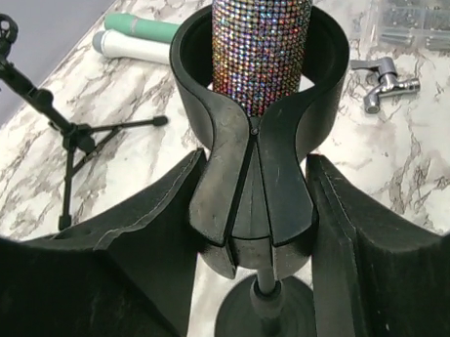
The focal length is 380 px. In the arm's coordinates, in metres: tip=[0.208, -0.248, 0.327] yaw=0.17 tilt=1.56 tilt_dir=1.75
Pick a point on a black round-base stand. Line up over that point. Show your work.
Black round-base stand: at (247, 315)
Going straight down, the gripper lands at: (260, 164)
Gap right in the image ≈ -0.073 m
Gap up in the image ≈ 0.005 m (measured in the arm's xy plane; from this camera angle, the point appears below the landing spot)
Image right, in the arm's axes = (cos(yaw), sin(yaw)) = (cos(0.17), sin(0.17)) = (0.986, 0.169)
Image up, in the arm's axes = (-sin(yaw), cos(yaw)) = (-0.169, 0.986)
Move = gap right * image right + gap up * image up = -0.073 * (0.986, 0.169) + 0.005 * (-0.169, 0.986) = (-0.073, -0.007) m
Target = tip + move = (0.208, -0.248) + (-0.073, -0.007) = (0.135, -0.255) m
Distance to move = sqrt((-0.073)^2 + (-0.007)^2) = 0.073 m
Lined up before the move (within 0.02 m)? 0.073 >= 0.02, so no
